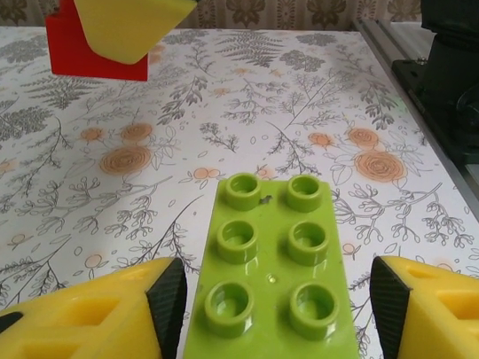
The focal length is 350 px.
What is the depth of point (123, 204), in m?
0.236
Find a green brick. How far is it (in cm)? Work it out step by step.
Pixel: (272, 294)
Edge pixels: (202, 266), (342, 266)
Size in pixels = 342 − 202 = 140 px
True size ≈ 3.3 cm
Depth = focal length × true size / size in pixels = 350 × 3.3 / 140 = 8.2 cm
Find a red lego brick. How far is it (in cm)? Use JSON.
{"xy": [71, 57], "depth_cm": 11.6}
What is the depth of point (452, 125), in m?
0.310
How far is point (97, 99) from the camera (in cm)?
35.8
